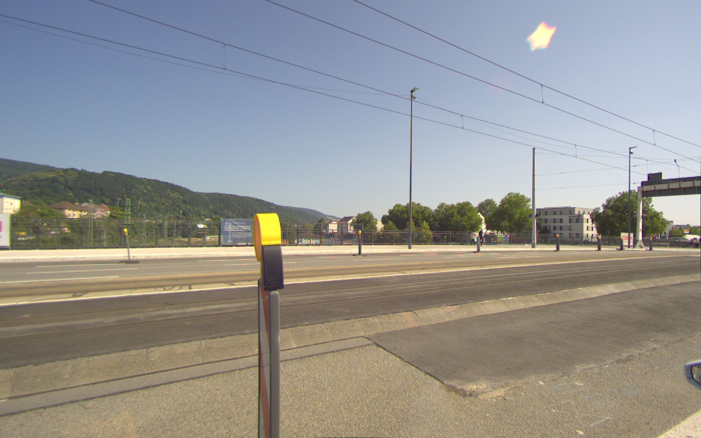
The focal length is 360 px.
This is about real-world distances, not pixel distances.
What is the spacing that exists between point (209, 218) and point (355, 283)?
2061 centimetres

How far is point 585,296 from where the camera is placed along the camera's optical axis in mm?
7446

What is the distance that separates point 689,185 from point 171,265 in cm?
5512

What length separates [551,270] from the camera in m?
10.5

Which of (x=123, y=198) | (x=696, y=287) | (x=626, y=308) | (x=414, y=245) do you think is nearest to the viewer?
(x=626, y=308)

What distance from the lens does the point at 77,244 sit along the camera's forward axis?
21718mm

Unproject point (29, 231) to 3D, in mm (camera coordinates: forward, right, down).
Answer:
(20628, -18581, 540)

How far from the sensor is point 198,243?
25.2m

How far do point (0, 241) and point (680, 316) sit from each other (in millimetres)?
28593

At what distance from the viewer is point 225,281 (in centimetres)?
764

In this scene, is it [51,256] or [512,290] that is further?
[51,256]

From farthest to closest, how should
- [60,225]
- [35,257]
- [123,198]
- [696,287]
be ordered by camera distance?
[123,198], [60,225], [35,257], [696,287]

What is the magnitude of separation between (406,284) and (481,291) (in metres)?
1.53

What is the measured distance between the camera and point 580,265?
1207 centimetres

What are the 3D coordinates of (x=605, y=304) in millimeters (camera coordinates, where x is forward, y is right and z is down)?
(6711, 4716, 1492)

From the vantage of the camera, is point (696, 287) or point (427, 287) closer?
point (427, 287)

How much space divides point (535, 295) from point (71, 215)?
2528cm

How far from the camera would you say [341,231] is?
30566 millimetres

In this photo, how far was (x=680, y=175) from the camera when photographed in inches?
1702

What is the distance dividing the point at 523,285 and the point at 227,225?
2217 centimetres

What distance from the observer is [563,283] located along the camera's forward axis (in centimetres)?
811

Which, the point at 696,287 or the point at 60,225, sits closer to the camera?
the point at 696,287

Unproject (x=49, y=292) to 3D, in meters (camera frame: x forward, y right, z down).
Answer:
(6.38, -5.38, 1.20)
